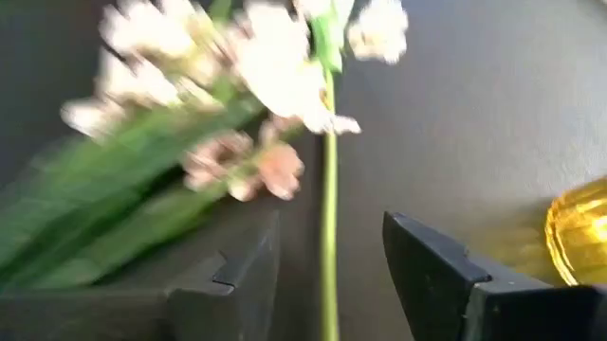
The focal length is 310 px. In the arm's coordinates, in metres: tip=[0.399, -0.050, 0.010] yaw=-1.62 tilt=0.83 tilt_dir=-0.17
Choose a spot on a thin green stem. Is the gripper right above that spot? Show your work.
Thin green stem: pixel (329, 218)
Spot straight below the gripper: (330, 235)
Error right in the picture ≈ 0.000 m
Error up in the picture ≈ 0.007 m
Picture right, in the arm's axes = (cos(yaw), sin(yaw)) = (cos(-1.62), sin(-1.62)) = (-0.049, -0.999)
Picture up, in the arm's axes = (-sin(yaw), cos(yaw)) = (0.999, -0.049)
Move = error right × picture right + error up × picture up = 0.000 × (-0.049, -0.999) + 0.007 × (0.999, -0.049) = (0.007, 0.000) m
Target = tip + move = (0.399, -0.050) + (0.007, 0.000) = (0.406, -0.050) m
Distance to move = √(0.007² + 0.000²) = 0.007 m
Lined up (within 0.02 m)? 0.007 < 0.02, so yes
